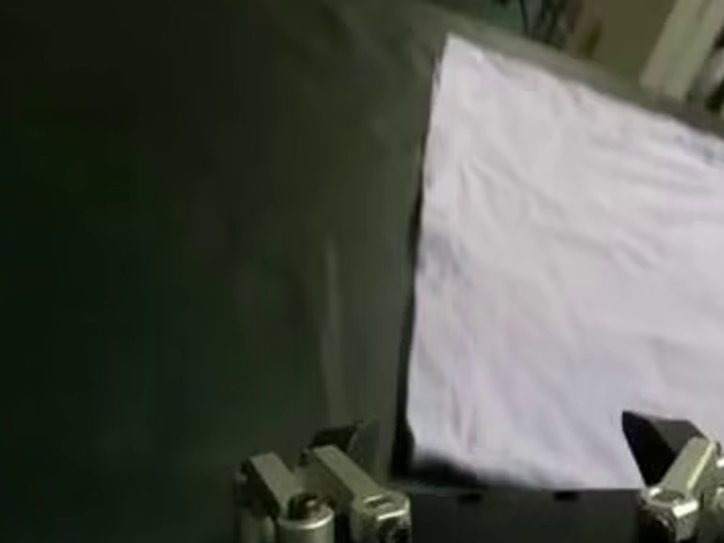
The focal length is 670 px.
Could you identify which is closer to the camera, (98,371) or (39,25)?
(98,371)

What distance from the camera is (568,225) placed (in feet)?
1.314

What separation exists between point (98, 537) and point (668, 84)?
1384 millimetres

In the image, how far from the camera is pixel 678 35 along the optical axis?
4.054 feet

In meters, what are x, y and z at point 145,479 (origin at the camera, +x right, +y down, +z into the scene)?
(-0.069, 0.067, 0.230)

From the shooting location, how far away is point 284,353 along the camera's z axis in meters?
0.280

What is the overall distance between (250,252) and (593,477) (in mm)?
182

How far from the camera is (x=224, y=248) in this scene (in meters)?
0.317

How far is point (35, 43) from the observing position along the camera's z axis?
0.404 m

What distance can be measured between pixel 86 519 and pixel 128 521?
12mm

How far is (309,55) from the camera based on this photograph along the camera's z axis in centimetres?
48.2

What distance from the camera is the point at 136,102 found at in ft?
1.267

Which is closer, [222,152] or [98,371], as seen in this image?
[98,371]

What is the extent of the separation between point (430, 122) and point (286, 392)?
0.821ft

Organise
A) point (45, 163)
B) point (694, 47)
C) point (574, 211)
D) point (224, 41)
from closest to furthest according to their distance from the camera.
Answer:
point (45, 163), point (574, 211), point (224, 41), point (694, 47)

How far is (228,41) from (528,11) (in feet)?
10.432

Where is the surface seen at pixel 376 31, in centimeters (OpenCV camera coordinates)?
(1.3, -19.4, 54.3)

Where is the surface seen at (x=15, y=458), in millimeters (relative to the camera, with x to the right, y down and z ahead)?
(-106, 58, 227)

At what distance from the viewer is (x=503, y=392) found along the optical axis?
0.943ft

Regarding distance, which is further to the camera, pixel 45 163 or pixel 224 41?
pixel 224 41

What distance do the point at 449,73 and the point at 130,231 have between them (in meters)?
0.299

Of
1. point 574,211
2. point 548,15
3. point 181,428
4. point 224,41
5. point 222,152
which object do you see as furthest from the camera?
point 548,15

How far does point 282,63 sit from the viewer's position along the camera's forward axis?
46.3 cm
